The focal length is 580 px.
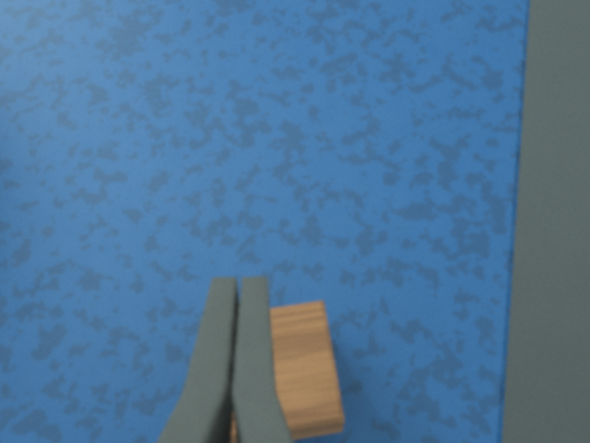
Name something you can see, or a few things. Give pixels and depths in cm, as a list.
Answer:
- block (304, 371): 15.6 cm

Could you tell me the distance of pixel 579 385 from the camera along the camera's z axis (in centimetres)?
79.6

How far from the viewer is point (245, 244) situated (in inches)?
8.09

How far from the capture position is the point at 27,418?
0.609 feet

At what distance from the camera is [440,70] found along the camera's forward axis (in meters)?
0.232

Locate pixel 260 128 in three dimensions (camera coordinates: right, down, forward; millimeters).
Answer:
(-14, -36, 225)

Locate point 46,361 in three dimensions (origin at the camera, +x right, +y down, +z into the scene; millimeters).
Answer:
(-80, 45, 192)

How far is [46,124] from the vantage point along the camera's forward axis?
0.757ft

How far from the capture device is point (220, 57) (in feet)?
0.788

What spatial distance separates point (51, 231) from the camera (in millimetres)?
211

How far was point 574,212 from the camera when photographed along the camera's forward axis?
896 millimetres
